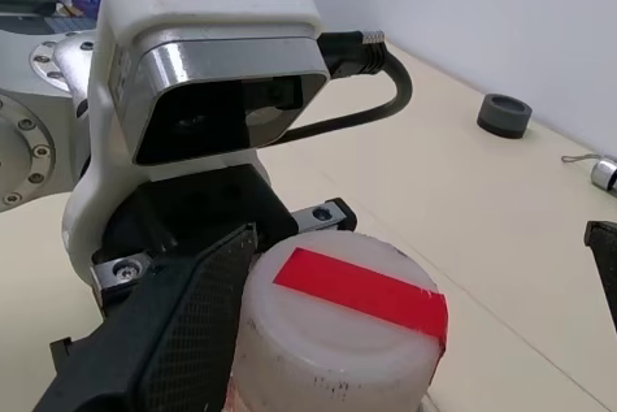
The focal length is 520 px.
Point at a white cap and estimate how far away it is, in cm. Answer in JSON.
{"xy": [334, 377], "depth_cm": 9.0}
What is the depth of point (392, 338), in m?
0.10
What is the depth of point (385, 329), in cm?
9.9
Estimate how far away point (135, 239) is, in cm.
14.6
